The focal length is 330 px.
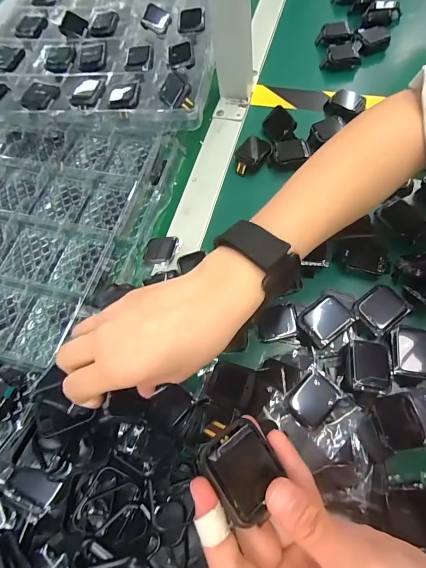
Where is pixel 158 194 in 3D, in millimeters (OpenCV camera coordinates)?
(-57, -98, 378)

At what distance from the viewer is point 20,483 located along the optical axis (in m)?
0.243

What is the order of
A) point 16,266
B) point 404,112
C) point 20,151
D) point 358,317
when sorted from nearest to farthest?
1. point 404,112
2. point 358,317
3. point 16,266
4. point 20,151

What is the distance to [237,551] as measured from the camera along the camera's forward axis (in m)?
0.150

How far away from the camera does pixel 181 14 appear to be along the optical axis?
17.85 inches

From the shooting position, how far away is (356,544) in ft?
0.457

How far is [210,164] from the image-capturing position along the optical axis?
1.302ft

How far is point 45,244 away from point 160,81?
0.232 m

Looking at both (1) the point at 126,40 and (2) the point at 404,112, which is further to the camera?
(1) the point at 126,40

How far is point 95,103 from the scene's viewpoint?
404 mm

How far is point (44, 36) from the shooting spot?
0.482 meters

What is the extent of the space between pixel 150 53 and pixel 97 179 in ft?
0.600

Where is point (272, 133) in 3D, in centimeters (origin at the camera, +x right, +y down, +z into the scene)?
(7.7, -18.2, 39.9)

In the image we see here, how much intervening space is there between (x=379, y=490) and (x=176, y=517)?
152 mm

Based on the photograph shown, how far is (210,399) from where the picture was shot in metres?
0.277

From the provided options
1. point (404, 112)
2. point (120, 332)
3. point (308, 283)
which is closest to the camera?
point (120, 332)

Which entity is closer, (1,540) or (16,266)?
(1,540)

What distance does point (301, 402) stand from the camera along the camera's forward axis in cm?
25.7

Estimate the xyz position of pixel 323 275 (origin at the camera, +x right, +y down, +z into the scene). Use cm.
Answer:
(11.3, -0.7, 31.6)

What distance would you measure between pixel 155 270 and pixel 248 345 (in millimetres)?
127

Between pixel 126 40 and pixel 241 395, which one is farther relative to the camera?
pixel 126 40

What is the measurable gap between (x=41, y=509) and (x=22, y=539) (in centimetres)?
2.6

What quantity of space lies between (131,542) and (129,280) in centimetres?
22.5
